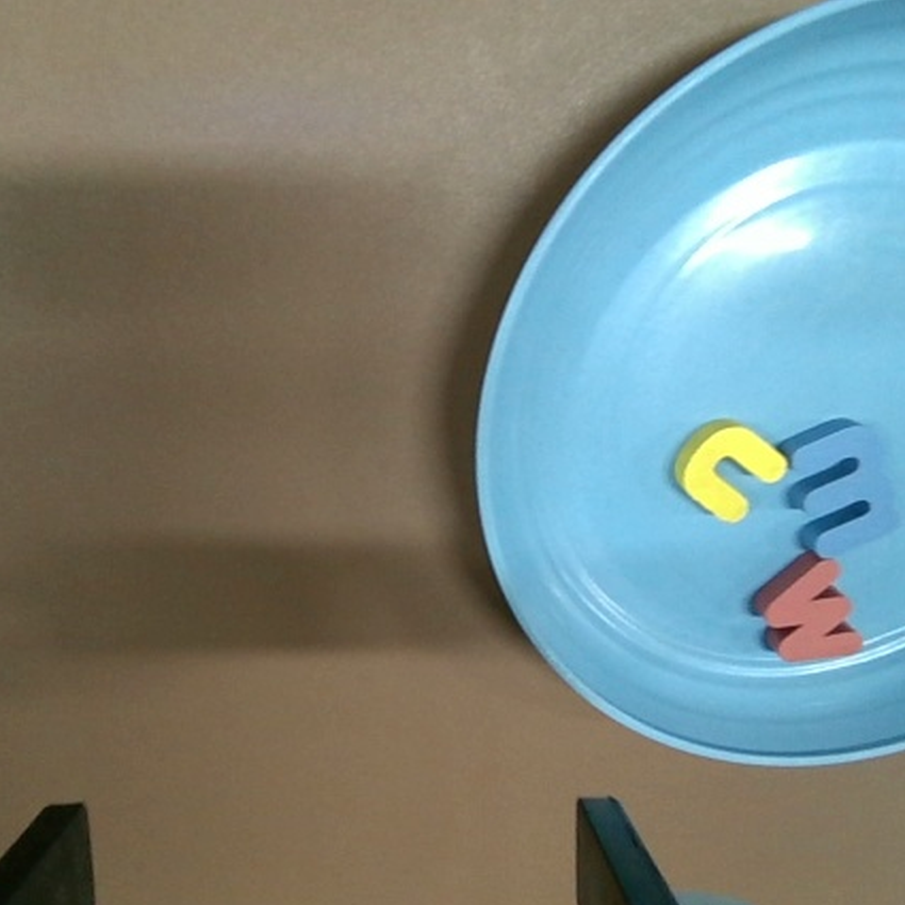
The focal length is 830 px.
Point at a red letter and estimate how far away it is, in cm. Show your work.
Position in the image: (810, 610)
Edges: (765, 623), (846, 597)
Size in the image = √((846 − 765)² + (623 − 597)²) = 85 px
Real size ≈ 2.4 cm
Depth = focal length × real size ÷ size in the image = 830 × 2.4 ÷ 85 = 23.4 cm
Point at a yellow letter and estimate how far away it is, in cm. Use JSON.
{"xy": [701, 456], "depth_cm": 21.5}
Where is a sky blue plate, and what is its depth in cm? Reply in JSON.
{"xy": [620, 233], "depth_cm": 19.2}
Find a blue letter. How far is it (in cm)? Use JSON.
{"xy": [837, 484], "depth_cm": 22.0}
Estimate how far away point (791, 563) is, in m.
0.234
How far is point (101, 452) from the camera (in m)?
0.219
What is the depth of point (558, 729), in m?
0.259
